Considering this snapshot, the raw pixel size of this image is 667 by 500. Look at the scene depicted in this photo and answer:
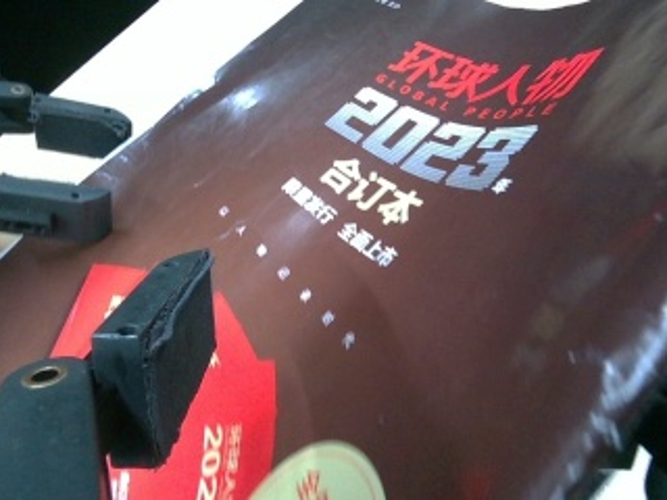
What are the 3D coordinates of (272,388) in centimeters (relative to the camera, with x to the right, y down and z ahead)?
(-1.7, 3.8, 12.2)

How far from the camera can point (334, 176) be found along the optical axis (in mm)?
154

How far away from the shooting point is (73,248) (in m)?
0.175

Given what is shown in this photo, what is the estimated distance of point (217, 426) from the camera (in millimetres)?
121

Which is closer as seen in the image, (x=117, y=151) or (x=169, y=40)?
(x=117, y=151)

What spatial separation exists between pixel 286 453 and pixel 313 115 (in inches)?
4.66

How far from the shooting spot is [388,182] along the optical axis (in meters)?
0.146

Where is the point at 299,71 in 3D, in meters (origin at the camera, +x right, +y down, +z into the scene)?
(-0.015, -0.075, 0.190)

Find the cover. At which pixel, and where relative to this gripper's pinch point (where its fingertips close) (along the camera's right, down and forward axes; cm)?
[459,209], offset (3.2, -1.8, 2.0)

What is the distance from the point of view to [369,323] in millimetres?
123

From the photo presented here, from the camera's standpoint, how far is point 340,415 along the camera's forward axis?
11.3cm

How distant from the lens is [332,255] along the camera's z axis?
0.138 m

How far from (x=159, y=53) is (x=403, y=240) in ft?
0.881

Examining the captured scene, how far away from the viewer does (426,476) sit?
100 millimetres

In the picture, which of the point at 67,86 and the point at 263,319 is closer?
the point at 263,319

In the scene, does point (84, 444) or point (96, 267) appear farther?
point (96, 267)

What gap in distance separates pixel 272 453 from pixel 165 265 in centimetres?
5.9

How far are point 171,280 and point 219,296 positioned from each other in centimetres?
6.6
